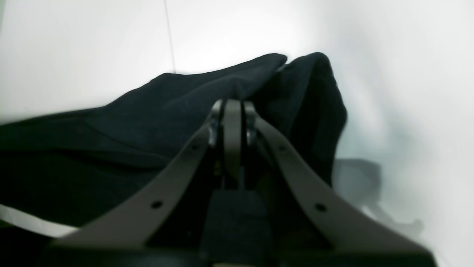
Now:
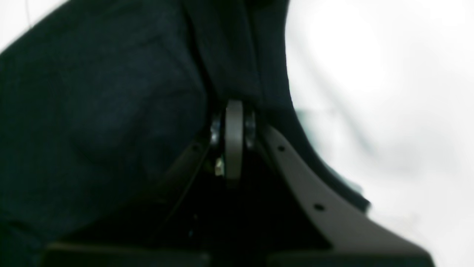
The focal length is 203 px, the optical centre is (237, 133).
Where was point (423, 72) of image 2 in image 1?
[390, 67]
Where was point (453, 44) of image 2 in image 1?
[412, 50]
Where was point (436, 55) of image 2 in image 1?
[400, 56]
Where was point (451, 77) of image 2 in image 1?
[410, 71]
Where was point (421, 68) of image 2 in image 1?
[389, 64]
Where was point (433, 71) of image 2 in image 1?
[397, 67]
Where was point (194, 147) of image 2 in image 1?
on the gripper
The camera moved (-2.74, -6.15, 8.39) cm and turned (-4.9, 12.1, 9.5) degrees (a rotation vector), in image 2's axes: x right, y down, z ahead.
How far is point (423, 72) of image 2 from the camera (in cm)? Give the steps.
Same point in image 1: (390, 67)
Lens distortion: small
Corrected for the turn = (390, 67) rotated by (4.9, -12.1, -9.5) degrees = (323, 37)
Disparity in x = 323 - 423 = -100 px
Pixels from centre = 323 - 237 = 86 px
Depth = (focal length * move right - pixels from centre * move ahead) / disparity = (203 * (-2.74) - 86 * 8.39) / (-100) = (-556.22 - 721.54) / (-100) = -1277.76 / (-100) = 12.8 cm
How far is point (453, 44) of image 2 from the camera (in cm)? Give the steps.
Same point in image 1: (412, 50)
Lens distortion: too large to triangulate
Estimated depth ~ 12.1 cm
